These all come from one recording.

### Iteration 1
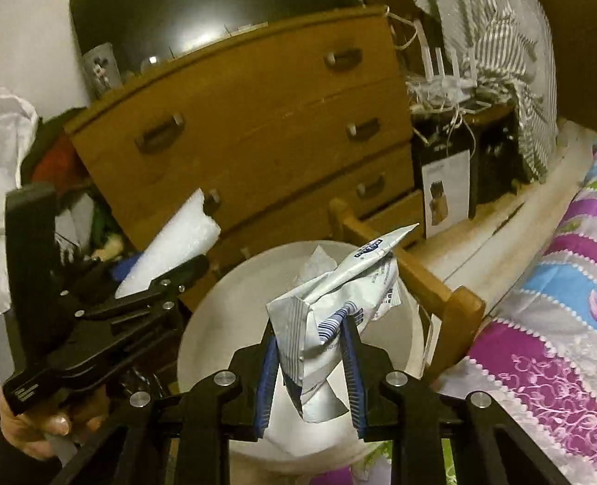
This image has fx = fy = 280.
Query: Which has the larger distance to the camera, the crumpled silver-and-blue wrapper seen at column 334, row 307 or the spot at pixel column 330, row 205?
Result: The spot at pixel column 330, row 205.

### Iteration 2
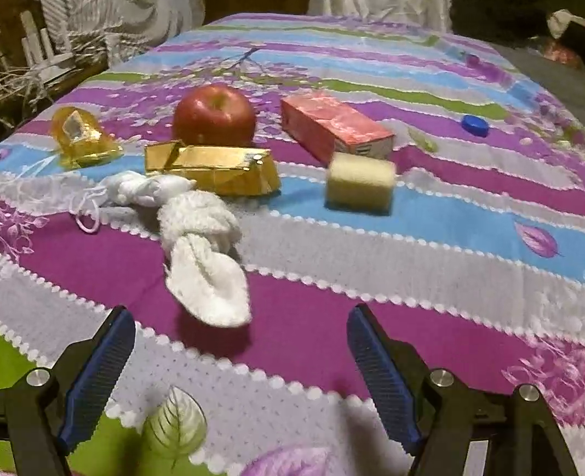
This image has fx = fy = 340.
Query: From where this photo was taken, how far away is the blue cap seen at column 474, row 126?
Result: About 13.8in.
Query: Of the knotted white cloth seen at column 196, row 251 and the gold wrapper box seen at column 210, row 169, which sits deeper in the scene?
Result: The gold wrapper box.

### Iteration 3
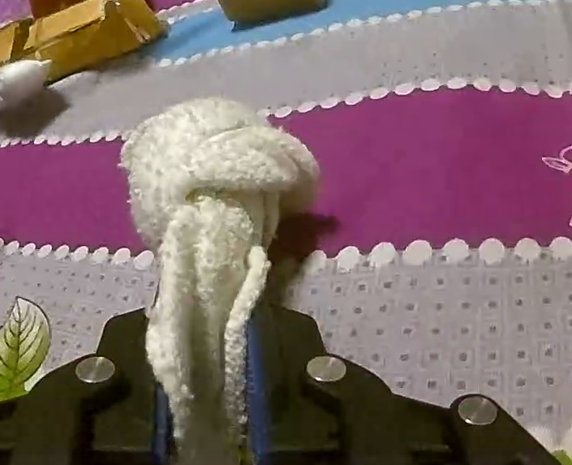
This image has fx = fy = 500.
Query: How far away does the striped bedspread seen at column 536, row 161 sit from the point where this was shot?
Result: About 4.8in.
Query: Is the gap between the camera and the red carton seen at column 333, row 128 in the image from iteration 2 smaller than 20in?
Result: Yes.
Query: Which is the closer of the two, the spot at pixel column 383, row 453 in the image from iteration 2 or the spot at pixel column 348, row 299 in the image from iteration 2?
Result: The spot at pixel column 383, row 453 in the image from iteration 2.
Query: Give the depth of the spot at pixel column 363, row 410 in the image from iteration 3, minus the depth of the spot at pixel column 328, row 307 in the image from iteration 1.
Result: -2.3in.
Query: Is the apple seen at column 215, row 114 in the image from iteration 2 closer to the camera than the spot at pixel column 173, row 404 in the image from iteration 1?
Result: No.
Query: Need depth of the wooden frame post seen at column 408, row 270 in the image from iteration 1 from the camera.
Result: About 11.3in.
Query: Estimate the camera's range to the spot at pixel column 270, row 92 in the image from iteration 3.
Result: About 7.1in.
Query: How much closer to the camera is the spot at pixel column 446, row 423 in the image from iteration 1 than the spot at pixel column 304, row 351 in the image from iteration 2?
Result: 3.8in.
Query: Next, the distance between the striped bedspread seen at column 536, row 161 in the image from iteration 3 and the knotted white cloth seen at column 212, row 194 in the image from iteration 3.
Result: About 3.4in.
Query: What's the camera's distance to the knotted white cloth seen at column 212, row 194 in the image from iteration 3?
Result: About 4.2in.
